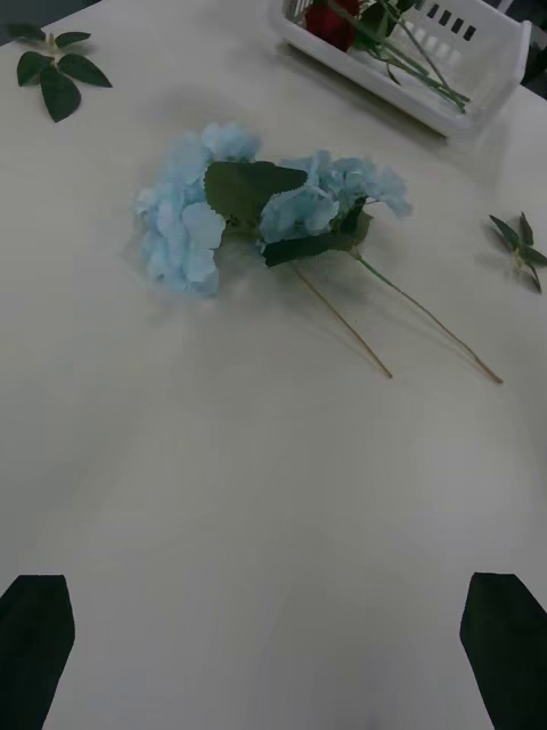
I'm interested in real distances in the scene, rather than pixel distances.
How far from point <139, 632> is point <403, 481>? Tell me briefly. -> Estimated: 9.1 inches.
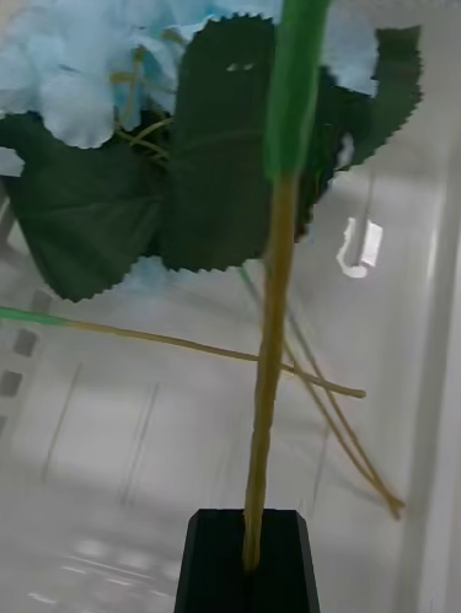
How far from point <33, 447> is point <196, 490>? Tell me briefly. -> Estimated: 4.0 inches.
